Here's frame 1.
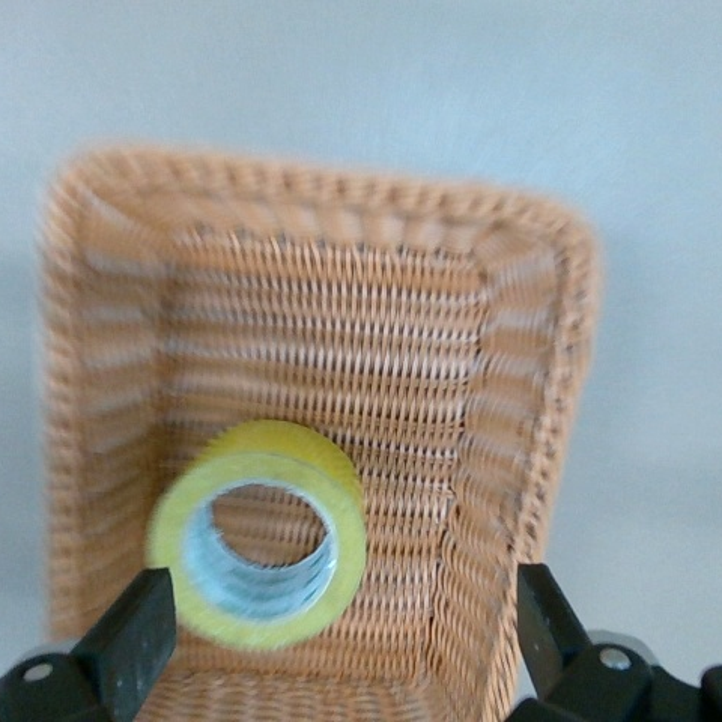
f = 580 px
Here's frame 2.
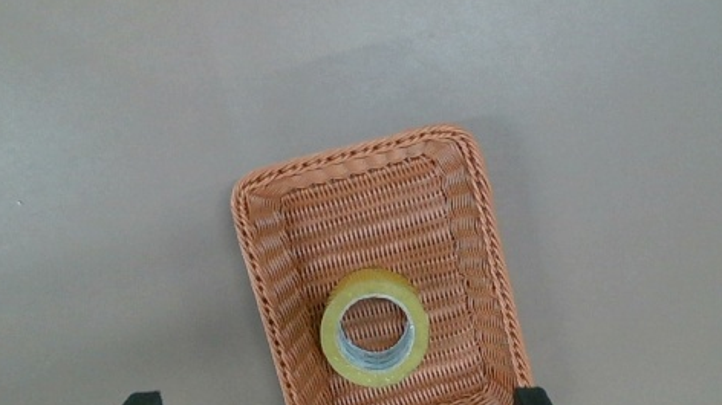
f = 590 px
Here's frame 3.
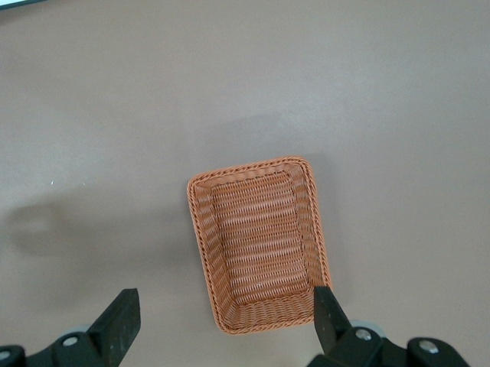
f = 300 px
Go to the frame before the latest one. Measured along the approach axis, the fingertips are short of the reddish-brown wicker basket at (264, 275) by 41 centimetres.
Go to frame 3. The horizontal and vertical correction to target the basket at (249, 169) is 2 centimetres to the right and 4 centimetres up.
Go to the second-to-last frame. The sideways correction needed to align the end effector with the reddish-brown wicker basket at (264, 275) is 10 centimetres to the left.
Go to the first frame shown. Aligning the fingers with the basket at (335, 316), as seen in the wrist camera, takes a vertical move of 7 centimetres up.
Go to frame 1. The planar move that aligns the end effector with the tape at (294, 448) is 3 centimetres to the left and 0 centimetres up.
